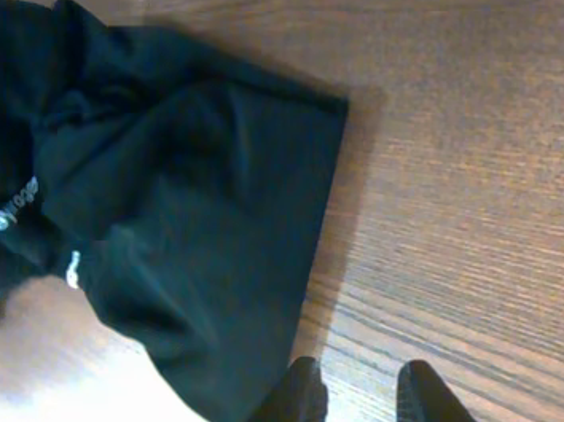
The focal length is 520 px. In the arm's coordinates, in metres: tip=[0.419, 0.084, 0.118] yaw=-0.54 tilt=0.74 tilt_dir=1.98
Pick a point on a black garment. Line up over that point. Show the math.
Black garment: pixel (85, 148)
Spot straight below the gripper: (560, 281)
Gap right in the picture ≈ -0.258 m
Gap up in the picture ≈ 0.057 m
Picture right, in the arm's axes = (cos(yaw), sin(yaw)) = (cos(-0.54), sin(-0.54)) = (0.858, -0.514)
Picture up, in the arm's axes = (-sin(yaw), cos(yaw)) = (0.514, 0.858)
Move = gap right × picture right + gap up × picture up = -0.258 × (0.858, -0.514) + 0.057 × (0.514, 0.858) = (-0.192, 0.182) m
Target = tip + move = (0.419, 0.084) + (-0.192, 0.182) = (0.227, 0.266) m
Length of the move = √((-0.192)² + 0.182²) = 0.265 m
Lined up before the move (within 0.02 m)? 0.265 ≥ 0.02, so no
